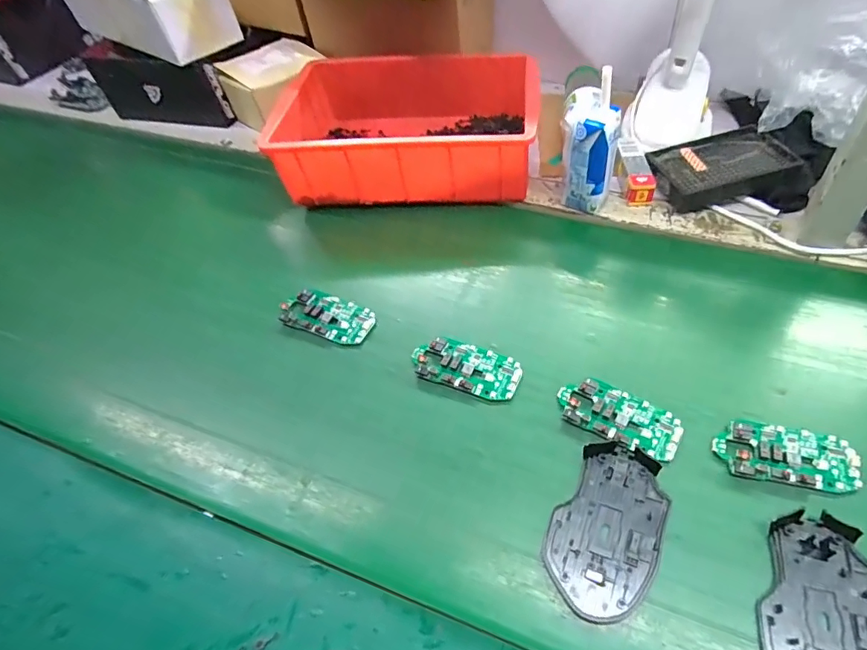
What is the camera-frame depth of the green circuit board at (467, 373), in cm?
43.6
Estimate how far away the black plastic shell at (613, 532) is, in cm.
34.6
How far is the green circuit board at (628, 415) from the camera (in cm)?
39.6
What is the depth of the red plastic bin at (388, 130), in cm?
61.7
